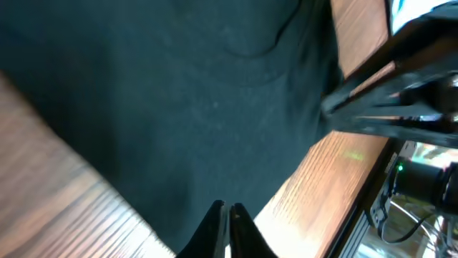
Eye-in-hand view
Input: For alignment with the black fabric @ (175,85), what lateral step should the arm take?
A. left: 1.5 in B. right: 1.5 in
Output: A
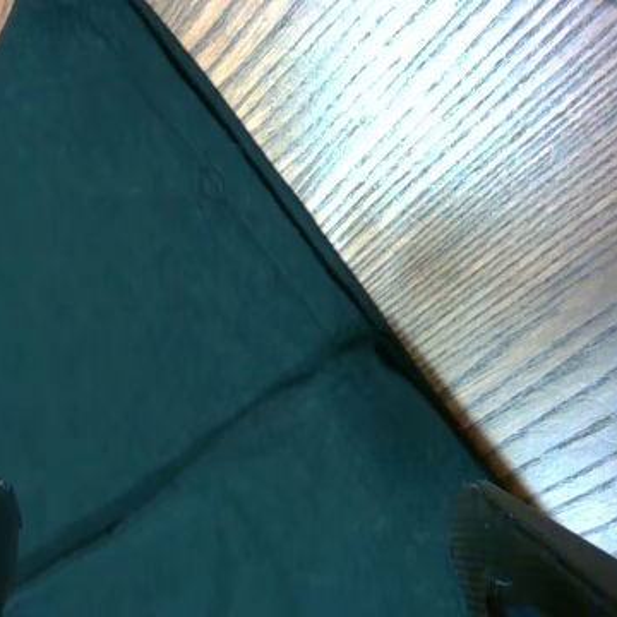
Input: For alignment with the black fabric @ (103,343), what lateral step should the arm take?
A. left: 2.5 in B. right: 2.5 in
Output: A
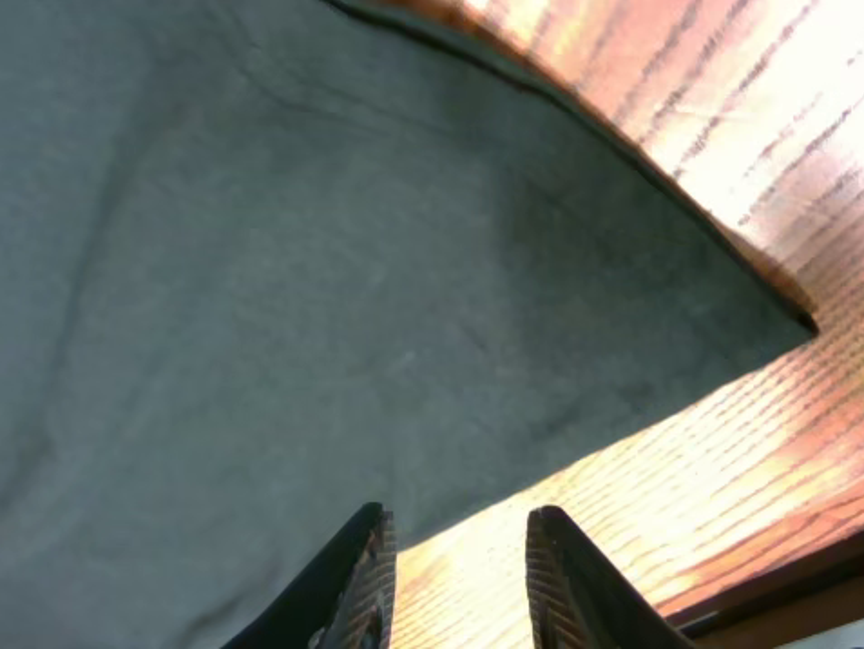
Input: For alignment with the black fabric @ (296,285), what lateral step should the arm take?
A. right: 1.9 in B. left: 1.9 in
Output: B
